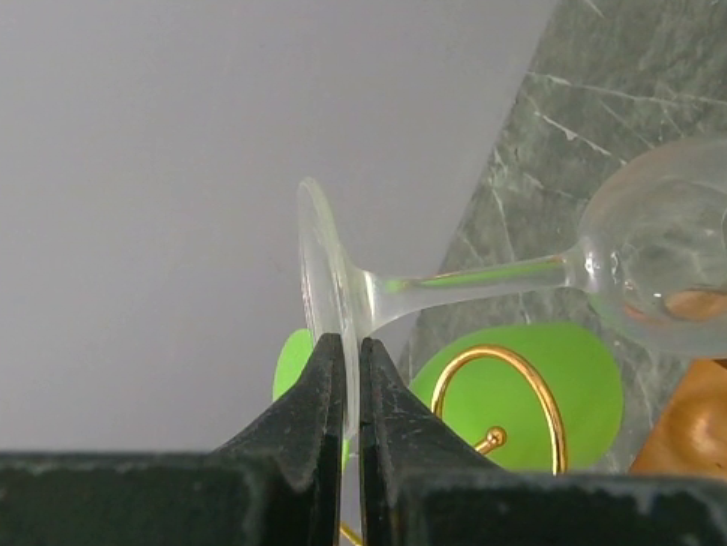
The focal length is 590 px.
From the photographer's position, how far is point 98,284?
541mm

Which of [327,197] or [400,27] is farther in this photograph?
[327,197]

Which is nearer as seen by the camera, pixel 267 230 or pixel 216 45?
pixel 216 45

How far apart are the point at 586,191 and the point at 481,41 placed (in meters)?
0.178

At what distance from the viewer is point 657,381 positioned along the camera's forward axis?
0.477 metres

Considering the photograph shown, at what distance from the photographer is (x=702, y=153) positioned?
0.550 ft

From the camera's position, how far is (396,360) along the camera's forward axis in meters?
0.787

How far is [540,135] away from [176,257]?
1.247 feet

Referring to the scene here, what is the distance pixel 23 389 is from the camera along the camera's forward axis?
0.565 meters

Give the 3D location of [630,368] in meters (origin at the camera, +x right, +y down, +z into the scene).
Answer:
(0.227, 0.081, 0.499)

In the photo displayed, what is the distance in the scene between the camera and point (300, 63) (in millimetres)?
509

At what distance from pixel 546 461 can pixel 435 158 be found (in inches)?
15.68

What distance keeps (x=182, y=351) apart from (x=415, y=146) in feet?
1.081

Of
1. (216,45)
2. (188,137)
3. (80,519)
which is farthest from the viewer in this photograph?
(188,137)

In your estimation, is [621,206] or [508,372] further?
[508,372]

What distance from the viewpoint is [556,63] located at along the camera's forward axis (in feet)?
1.889

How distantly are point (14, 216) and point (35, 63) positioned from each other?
12.8 cm

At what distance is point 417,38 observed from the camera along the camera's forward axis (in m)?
0.542

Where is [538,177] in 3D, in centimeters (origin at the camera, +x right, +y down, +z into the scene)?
(17.7, -9.6, 59.1)

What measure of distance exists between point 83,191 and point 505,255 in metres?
0.414

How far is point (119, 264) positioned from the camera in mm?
540

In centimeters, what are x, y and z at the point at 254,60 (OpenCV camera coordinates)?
(-9.2, -17.8, 49.0)

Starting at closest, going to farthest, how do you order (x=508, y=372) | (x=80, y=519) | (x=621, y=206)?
(x=80, y=519) < (x=621, y=206) < (x=508, y=372)
